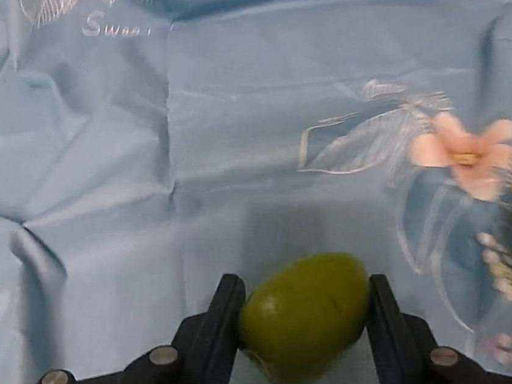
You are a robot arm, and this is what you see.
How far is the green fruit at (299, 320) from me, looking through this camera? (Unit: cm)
9.2 cm.
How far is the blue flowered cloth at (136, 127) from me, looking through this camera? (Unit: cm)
24.5 cm.
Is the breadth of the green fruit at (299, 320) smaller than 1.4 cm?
No.
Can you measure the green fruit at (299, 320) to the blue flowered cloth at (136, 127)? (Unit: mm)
210 mm.
